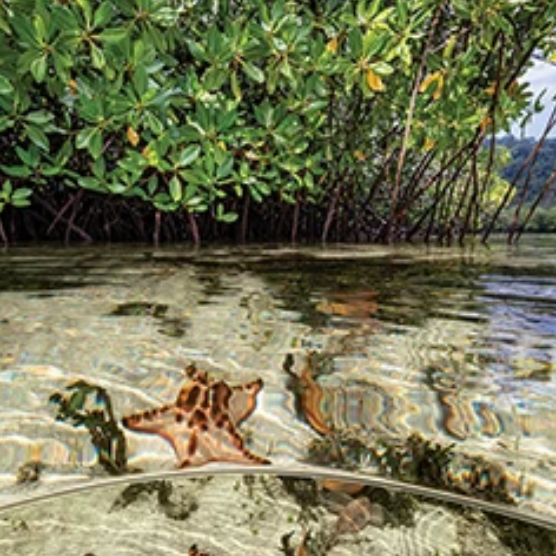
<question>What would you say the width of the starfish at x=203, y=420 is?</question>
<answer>170 mm</answer>
